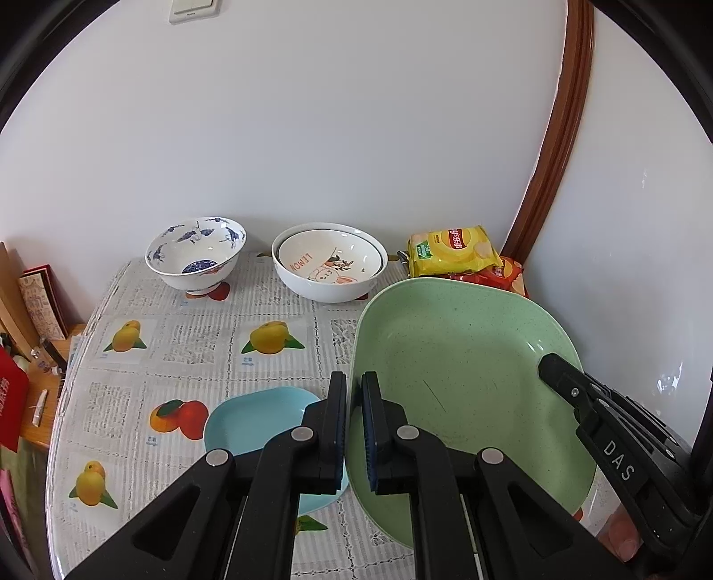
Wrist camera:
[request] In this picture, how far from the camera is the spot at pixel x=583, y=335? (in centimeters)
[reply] I'd estimate 47.9 cm.
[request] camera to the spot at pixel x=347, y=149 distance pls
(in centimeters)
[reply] Depth: 44.5 cm.
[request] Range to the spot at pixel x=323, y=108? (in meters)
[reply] I'd estimate 0.380 m.
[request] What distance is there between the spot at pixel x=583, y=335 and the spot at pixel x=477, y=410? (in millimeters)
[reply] Around 586 mm.
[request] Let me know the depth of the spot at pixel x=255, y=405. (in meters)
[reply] About 0.283 m from the camera.
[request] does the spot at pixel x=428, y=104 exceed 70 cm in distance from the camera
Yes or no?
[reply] No.
